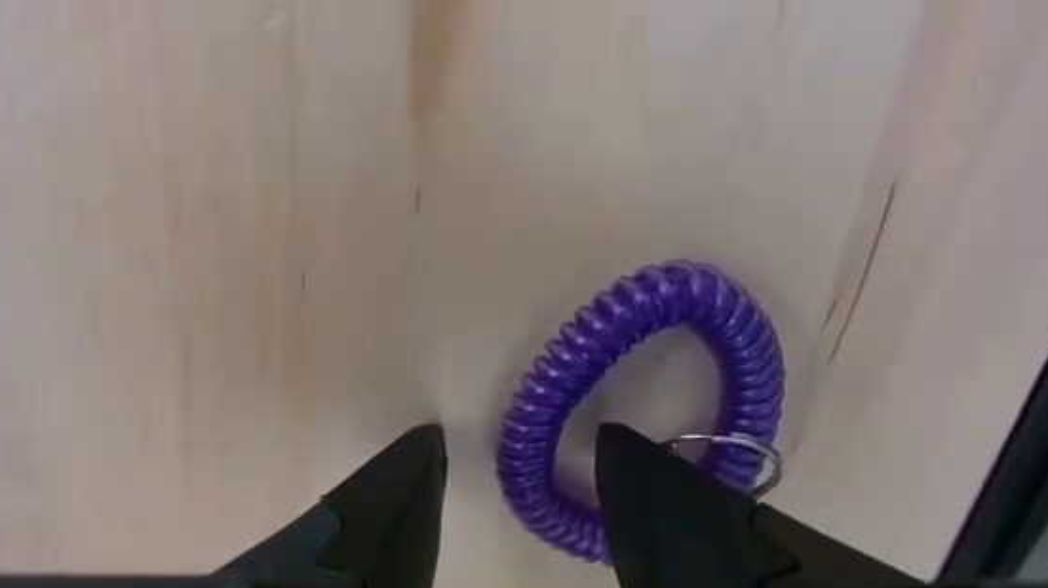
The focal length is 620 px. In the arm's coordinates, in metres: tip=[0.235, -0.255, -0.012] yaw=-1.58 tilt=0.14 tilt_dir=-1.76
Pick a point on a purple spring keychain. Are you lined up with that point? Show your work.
Purple spring keychain: at (643, 404)
Going straight down, the gripper lands at: (530, 456)
Error right in the image ≈ 0.016 m
Error up in the image ≈ 0.014 m
Image right, in the arm's axes = (cos(yaw), sin(yaw)) = (cos(-1.58), sin(-1.58)) = (-0.009, -1.000)
Image up, in the arm's axes = (-sin(yaw), cos(yaw)) = (1.000, -0.009)
Move = error right * image right + error up * image up = 0.016 * (-0.009, -1.000) + 0.014 * (1.000, -0.009) = (0.014, -0.016) m
New position = tip + move = (0.235, -0.255) + (0.014, -0.016) = (0.249, -0.271) m
Length of the move = sqrt(0.014^2 + (-0.016)^2) = 0.021 m
Lined up (within 0.02 m)? 0.021 >= 0.02, so no
